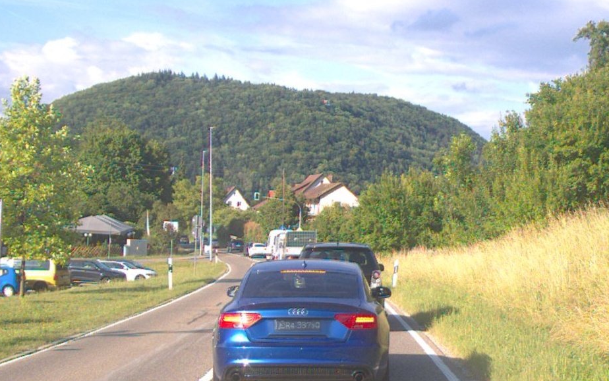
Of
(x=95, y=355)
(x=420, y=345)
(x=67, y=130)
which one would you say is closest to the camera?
(x=95, y=355)

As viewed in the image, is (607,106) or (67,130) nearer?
(67,130)

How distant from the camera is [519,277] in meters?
21.7

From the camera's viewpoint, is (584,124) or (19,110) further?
(584,124)

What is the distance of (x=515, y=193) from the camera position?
3919cm

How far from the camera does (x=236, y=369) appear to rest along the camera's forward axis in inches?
401

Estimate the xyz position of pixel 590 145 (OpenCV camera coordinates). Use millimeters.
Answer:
(12172, -1859, 44587)

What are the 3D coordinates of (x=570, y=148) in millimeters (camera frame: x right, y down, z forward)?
(11374, -1720, 44916)

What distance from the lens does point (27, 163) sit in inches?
1573

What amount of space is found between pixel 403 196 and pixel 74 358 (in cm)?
6494

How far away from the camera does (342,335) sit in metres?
10.2

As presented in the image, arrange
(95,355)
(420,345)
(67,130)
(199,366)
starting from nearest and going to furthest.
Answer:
(199,366), (95,355), (420,345), (67,130)

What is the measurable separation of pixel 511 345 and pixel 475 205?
3377cm

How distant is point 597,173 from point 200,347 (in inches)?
1232

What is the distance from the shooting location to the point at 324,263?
446 inches

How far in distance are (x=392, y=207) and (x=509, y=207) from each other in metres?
39.6

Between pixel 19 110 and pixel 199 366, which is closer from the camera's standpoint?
pixel 199 366

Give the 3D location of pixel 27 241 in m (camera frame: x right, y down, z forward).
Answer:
(-10.15, 1.83, 40.46)

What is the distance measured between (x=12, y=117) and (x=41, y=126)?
109 cm

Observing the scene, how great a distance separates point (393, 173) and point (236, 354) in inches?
2751

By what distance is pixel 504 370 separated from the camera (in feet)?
40.1

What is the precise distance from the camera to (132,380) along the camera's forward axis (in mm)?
12454

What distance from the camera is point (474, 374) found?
13.3 m
